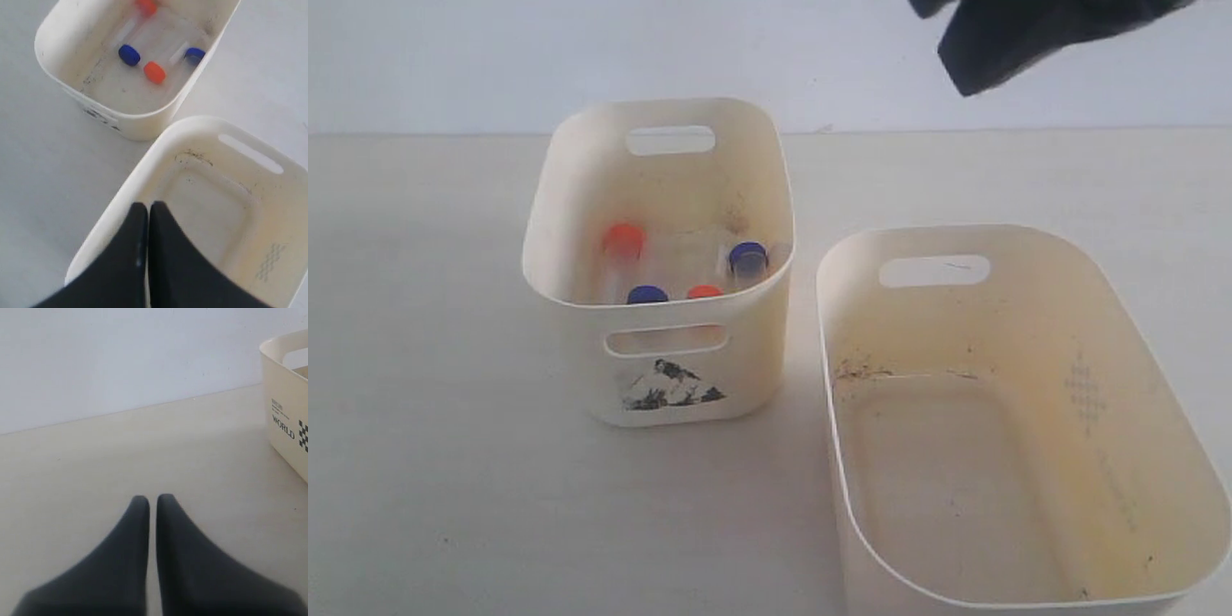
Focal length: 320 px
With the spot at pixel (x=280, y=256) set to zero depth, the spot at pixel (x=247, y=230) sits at eighty-nine millimetres.
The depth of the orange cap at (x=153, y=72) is four hundred seventy-two millimetres.
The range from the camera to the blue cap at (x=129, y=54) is four hundred seventy-eight millimetres.
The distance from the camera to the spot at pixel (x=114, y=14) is four hundred seventy-nine millimetres.
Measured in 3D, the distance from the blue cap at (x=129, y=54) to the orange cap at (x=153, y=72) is forty-eight millimetres.
